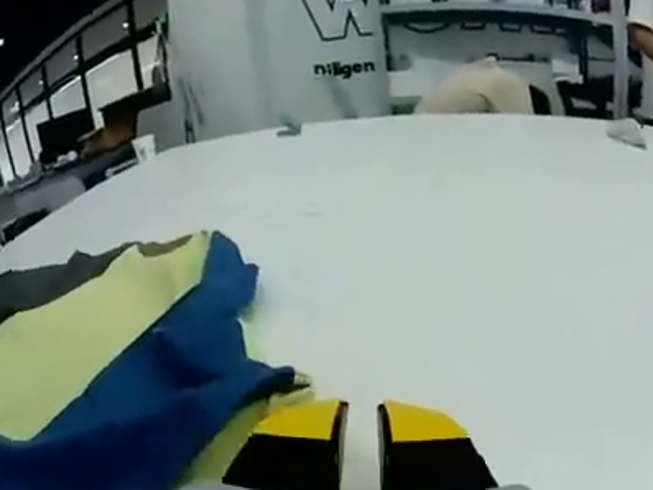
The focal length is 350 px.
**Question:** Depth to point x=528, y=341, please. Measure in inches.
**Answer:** roughly 7.5 inches

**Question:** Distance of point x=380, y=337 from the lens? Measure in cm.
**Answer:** roughly 22.8 centimetres

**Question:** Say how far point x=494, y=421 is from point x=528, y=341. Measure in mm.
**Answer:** roughly 69 millimetres

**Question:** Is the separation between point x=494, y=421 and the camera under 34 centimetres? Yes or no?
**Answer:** yes

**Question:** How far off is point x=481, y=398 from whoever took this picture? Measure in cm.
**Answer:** roughly 16.2 centimetres

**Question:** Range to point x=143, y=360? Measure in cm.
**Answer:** roughly 16.6 centimetres

